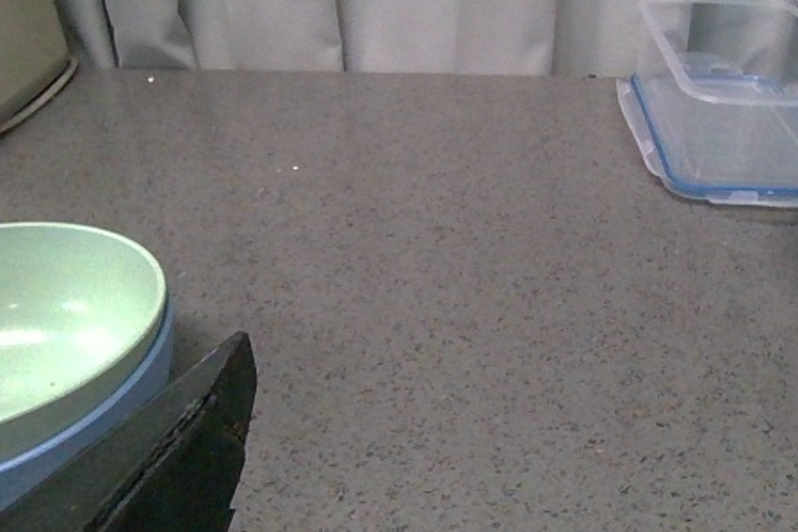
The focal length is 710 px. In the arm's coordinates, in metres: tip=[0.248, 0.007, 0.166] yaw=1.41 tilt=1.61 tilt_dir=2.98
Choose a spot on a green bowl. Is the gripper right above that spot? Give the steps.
Green bowl: at (15, 330)
Going straight down, the gripper lands: below the image
Error right in the image ≈ -0.224 m
Error up in the image ≈ 0.180 m
Image right, in the arm's axes = (cos(yaw), sin(yaw)) = (cos(1.41), sin(1.41)) = (0.160, 0.987)
Image up, in the arm's axes = (-sin(yaw), cos(yaw)) = (-0.987, 0.160)
Move = error right × image right + error up × image up = -0.224 × (0.160, 0.987) + 0.180 × (-0.987, 0.160) = (-0.213, -0.192) m
Target = tip + move = (0.248, 0.007) + (-0.213, -0.192) = (0.035, -0.185) m
Distance to move = √((-0.213)² + (-0.192)²) = 0.287 m
Lined up (within 0.02 m)? 0.287 ≥ 0.02, so no
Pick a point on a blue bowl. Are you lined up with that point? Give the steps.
Blue bowl: at (27, 470)
Going straight down, the gripper lands: below the image
Error right in the image ≈ -0.155 m
Error up in the image ≈ 0.080 m
Image right, in the arm's axes = (cos(yaw), sin(yaw)) = (cos(1.41), sin(1.41)) = (0.160, 0.987)
Image up, in the arm's axes = (-sin(yaw), cos(yaw)) = (-0.987, 0.160)
Move = error right × image right + error up × image up = -0.155 × (0.160, 0.987) + 0.080 × (-0.987, 0.160) = (-0.104, -0.140) m
Target = tip + move = (0.248, 0.007) + (-0.104, -0.140) = (0.144, -0.133) m
Distance to move = √((-0.104)² + (-0.140)²) = 0.174 m
Lined up (within 0.02 m)? 0.174 ≥ 0.02, so no
